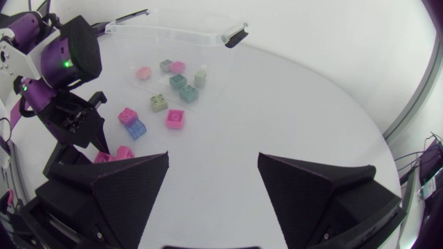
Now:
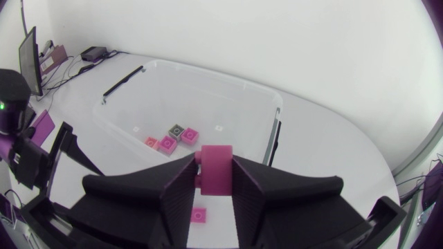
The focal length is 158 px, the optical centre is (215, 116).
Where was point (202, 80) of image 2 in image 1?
[191, 16]
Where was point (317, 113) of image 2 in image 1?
[297, 69]
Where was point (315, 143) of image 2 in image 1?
[293, 86]
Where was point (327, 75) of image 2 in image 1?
[304, 36]
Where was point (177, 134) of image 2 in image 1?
[167, 64]
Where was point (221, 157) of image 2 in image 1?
moved
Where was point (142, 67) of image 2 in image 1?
[147, 10]
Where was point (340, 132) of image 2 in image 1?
[320, 85]
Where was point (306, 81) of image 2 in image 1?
[285, 42]
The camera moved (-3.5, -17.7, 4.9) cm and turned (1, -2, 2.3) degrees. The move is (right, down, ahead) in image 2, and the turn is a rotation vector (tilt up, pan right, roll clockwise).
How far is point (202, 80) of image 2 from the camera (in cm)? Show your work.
Same point in image 1: (191, 16)
Lens distortion: too large to triangulate
Estimated depth ≈ 29.7 cm
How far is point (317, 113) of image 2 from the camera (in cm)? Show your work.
Same point in image 1: (297, 69)
Lens distortion: too large to triangulate
Estimated depth ≈ 47.5 cm
